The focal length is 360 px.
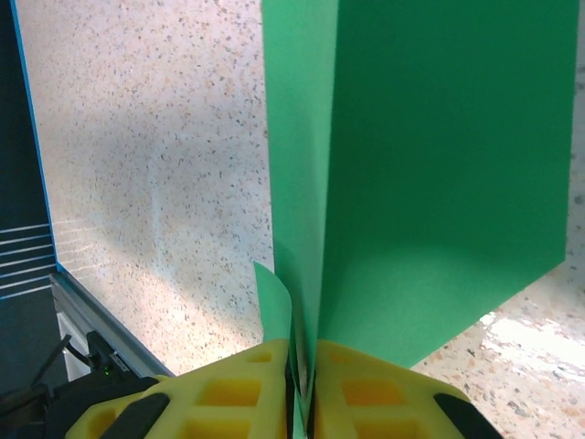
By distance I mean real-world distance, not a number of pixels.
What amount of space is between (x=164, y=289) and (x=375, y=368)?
0.855 ft

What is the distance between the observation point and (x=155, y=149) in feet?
0.88

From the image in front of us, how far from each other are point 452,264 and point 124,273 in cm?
33.3

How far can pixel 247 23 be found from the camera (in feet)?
0.58

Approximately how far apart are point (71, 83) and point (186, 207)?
0.24m

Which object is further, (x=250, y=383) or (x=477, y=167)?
(x=477, y=167)

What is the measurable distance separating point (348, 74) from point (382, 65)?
0.034 ft

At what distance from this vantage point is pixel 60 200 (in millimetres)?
487

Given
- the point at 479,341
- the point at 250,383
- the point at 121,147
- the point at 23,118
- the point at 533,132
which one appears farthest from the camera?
the point at 23,118

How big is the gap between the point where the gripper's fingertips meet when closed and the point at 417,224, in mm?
57

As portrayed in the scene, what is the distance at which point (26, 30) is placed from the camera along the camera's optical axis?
0.46 m

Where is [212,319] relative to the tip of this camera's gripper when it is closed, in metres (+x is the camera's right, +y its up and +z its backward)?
(-0.059, -0.033, -0.159)

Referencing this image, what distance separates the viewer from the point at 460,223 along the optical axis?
4.42 inches

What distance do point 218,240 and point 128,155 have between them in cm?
13.8

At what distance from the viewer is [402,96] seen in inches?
4.26

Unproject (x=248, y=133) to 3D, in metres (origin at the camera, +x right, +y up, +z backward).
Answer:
(-0.024, 0.048, -0.191)

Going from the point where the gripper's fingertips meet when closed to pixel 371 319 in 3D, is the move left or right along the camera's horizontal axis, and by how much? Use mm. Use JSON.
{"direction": "right", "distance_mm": 27}

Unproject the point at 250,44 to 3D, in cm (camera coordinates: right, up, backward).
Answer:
(-2.1, 8.9, -17.7)

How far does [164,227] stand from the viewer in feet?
0.91

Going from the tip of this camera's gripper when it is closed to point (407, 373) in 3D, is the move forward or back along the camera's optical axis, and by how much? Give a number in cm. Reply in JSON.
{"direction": "back", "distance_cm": 2.4}

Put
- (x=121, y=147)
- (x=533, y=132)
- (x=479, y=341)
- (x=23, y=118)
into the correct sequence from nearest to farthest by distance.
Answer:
(x=533, y=132) < (x=479, y=341) < (x=121, y=147) < (x=23, y=118)

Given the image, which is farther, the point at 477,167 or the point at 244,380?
the point at 477,167

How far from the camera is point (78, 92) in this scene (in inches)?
14.35

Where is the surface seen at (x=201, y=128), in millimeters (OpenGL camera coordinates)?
(-57, 58, -220)

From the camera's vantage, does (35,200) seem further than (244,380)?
Yes

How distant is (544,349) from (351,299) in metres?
0.06

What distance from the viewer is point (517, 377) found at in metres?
0.12
